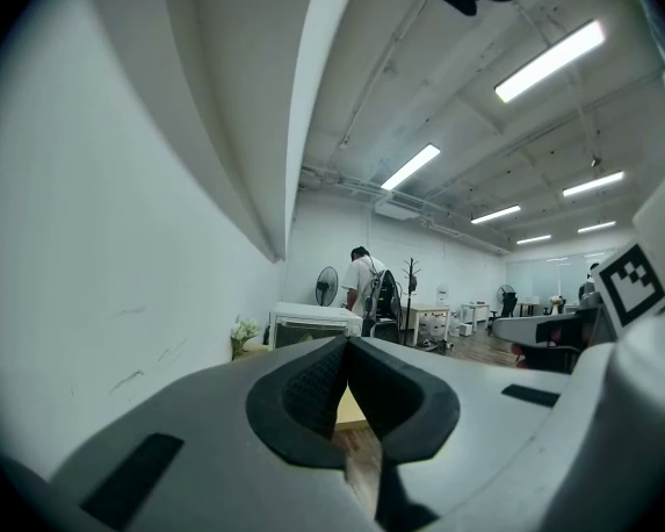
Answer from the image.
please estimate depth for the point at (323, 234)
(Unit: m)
3.689m from the camera.

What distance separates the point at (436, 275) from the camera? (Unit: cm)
It's roughly 431.0cm from the lens.

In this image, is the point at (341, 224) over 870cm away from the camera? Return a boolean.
False

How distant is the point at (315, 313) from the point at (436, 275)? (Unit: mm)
Looks like 4541mm.

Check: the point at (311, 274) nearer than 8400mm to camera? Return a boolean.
True

